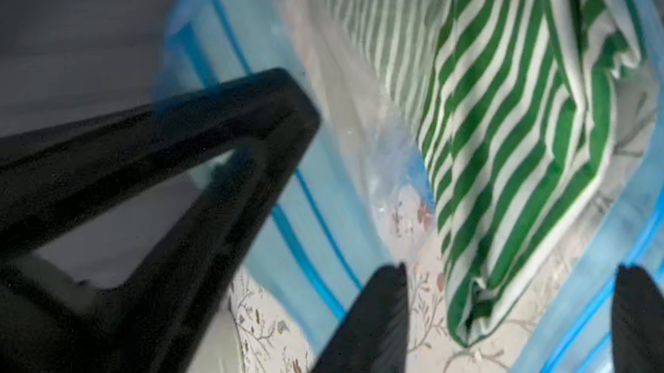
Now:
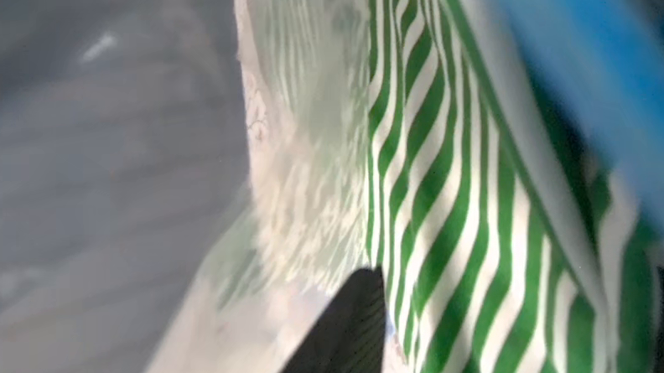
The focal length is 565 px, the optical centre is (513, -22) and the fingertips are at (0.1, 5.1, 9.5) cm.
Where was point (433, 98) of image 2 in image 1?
out of view
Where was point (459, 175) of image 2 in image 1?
[495, 24]
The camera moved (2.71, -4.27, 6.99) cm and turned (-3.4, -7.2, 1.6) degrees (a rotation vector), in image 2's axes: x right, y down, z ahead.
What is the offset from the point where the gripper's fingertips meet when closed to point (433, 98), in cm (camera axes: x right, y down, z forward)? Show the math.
Same point in image 1: out of view, so can't triangulate
Depth by eye ≈ 12.1 cm
Right of the camera ≈ -1.7 cm
Down from the camera ≈ 2.4 cm
From the fingertips = (right, down, depth) − fingertips = (-1.7, 2.4, 12.1) − (0.1, 5.1, 9.5) = (-1.8, -2.7, 2.6) cm
Between the fingers? no
